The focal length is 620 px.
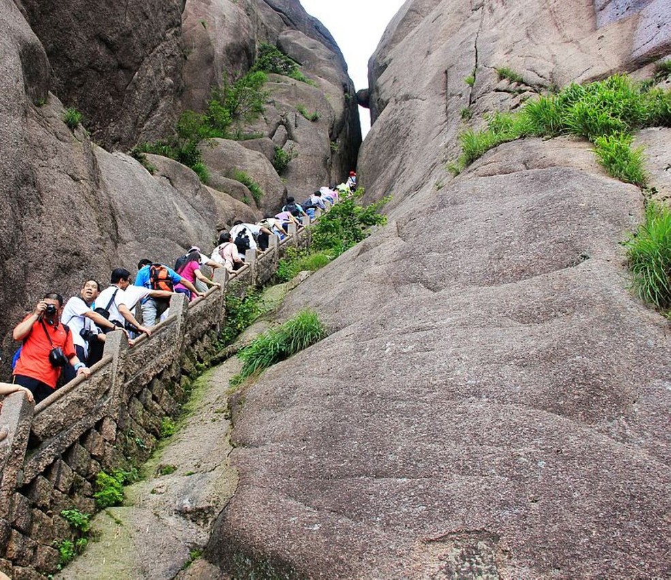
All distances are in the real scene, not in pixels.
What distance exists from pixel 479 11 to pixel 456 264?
55.3 ft

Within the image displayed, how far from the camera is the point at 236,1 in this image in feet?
119

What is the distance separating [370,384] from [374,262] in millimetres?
3884

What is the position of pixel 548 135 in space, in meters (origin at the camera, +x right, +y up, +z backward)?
(4.01, 2.92, -11.77)

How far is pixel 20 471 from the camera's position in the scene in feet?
20.3

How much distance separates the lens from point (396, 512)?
17.5ft

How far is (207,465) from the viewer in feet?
25.5

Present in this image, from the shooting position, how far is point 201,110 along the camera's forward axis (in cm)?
2872

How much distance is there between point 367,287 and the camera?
31.8 ft

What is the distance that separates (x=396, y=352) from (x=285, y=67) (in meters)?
34.8

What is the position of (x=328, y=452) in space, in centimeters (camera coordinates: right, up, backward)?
(-8, -164, -630)

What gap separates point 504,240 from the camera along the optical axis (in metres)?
8.82

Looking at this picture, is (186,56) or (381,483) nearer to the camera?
(381,483)

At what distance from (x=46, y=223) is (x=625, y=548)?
36.9ft

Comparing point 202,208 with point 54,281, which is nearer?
point 54,281

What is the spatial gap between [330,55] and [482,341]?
4141 centimetres

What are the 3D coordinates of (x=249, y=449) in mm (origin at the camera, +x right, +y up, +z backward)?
(-986, -1832, -7172)

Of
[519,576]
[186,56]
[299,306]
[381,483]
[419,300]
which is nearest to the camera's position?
[519,576]

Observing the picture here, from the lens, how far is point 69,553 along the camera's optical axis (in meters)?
6.54

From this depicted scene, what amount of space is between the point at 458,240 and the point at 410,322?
2.02 meters

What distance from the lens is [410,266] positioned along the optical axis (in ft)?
30.9

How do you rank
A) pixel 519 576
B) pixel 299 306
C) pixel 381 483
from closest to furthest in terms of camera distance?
pixel 519 576 → pixel 381 483 → pixel 299 306

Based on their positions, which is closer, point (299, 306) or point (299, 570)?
point (299, 570)
